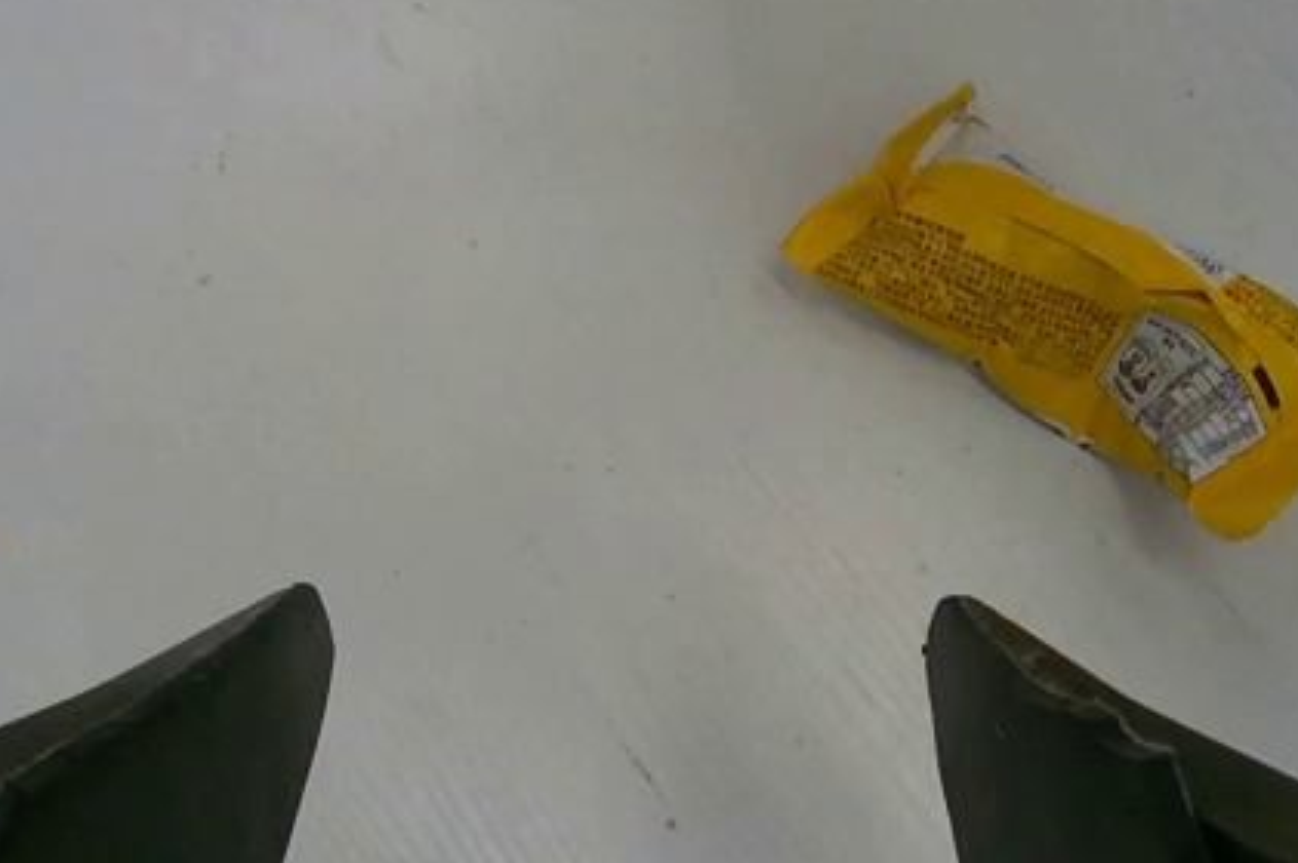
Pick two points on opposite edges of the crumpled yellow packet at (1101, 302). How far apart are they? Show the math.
True size ~ 4.8 cm
Edge pixels: (1030, 412), (1146, 234)
Apparent size = sqrt((1146 - 1030)**2 + (412 - 234)**2) = 212 px
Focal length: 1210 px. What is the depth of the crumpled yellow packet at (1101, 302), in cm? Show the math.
Distance from the camera = focal length * true size / apparent size = 1210 * 4.8 / 212 = 27.4 cm
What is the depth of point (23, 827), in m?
0.080
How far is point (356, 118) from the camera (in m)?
0.322
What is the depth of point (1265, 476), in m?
0.249
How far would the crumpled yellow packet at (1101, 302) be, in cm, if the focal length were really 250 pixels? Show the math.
Distance from the camera = focal length * true size / apparent size = 250 * 4.8 / 212 = 5.7 cm
